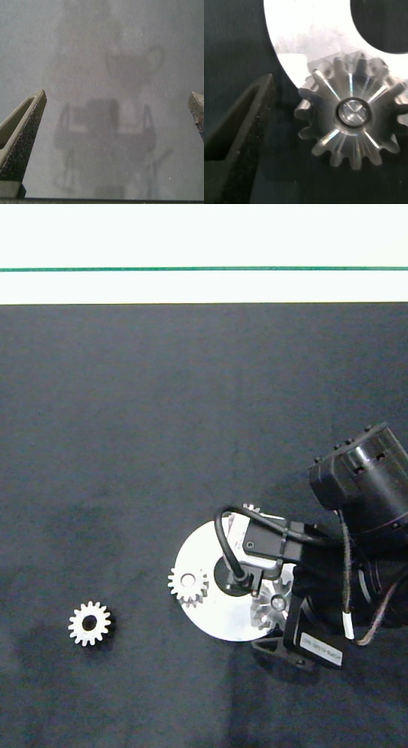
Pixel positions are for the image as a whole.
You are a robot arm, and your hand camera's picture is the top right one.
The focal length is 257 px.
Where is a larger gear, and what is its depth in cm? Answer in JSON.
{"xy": [351, 118], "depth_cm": 10.7}
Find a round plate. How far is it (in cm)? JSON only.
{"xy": [316, 23], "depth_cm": 12.7}
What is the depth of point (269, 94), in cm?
12.1
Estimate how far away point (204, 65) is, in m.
0.146
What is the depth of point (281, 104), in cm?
14.9
